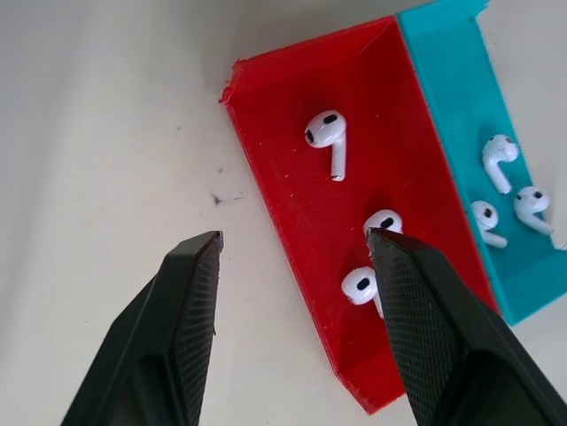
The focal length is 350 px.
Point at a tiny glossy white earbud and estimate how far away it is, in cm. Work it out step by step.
Pixel: (485, 213)
Edge pixels: (480, 200), (498, 248)
Size in pixels = √((498 - 480)² + (248 - 200)²) = 51 px
True size ≈ 3.2 cm
Depth = focal length × true size / size in pixels = 350 × 3.2 / 51 = 22.0 cm
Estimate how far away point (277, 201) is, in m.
0.185
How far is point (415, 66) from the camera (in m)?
0.160
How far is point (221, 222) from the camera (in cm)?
18.5
